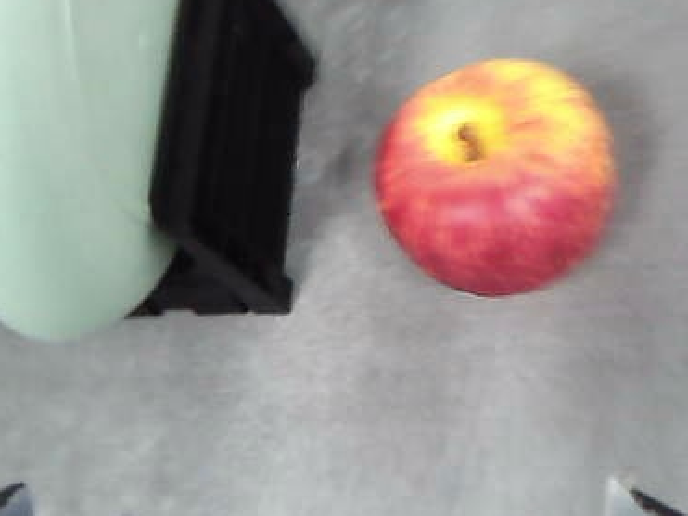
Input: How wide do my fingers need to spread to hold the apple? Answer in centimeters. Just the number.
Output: 7.2
